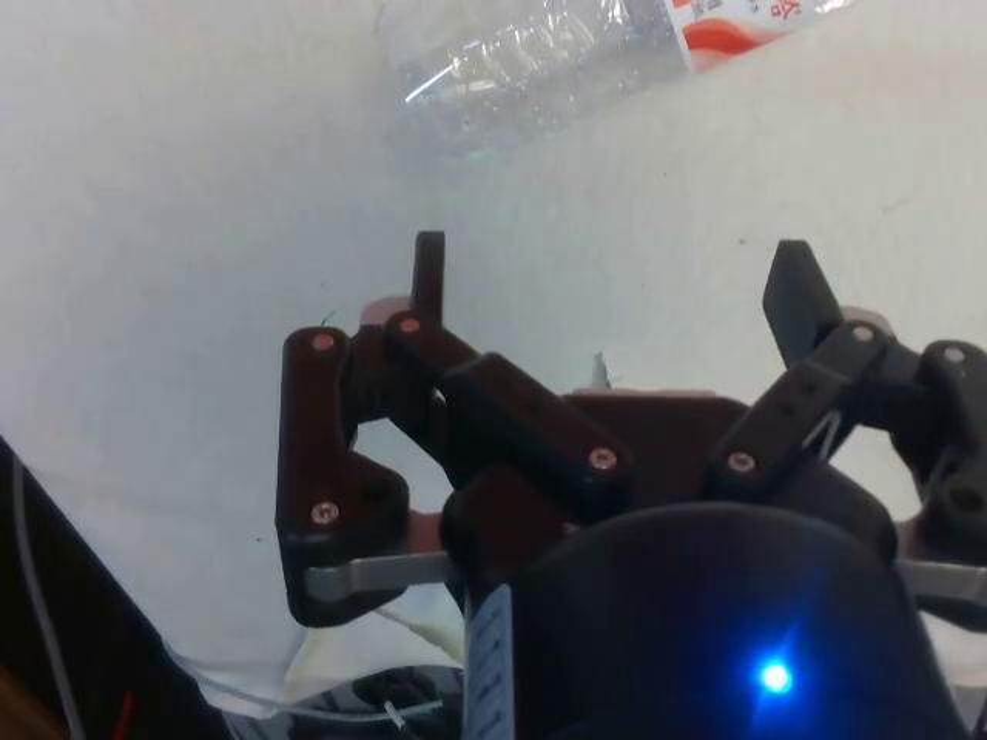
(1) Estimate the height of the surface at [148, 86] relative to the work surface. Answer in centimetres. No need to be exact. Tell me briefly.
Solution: It's 0 cm up.
